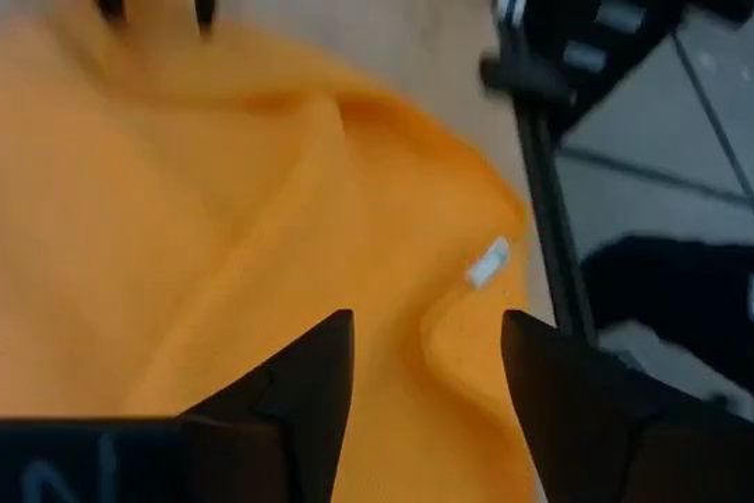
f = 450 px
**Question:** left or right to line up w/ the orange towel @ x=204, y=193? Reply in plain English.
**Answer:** In this image, the orange towel @ x=204, y=193 sits on the gripper's left.

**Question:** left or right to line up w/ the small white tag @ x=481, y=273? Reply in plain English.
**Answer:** In this image, the small white tag @ x=481, y=273 sits on the gripper's right.

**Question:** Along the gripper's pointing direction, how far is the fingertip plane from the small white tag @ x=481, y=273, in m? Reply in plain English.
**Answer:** Only counting the approach direction, the small white tag @ x=481, y=273 is forward of the fingertip plane by 0.083 metres.

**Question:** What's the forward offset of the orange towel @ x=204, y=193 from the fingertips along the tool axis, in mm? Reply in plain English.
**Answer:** The along-axis distance from the fingertips to the orange towel @ x=204, y=193 works out to 69 millimetres.

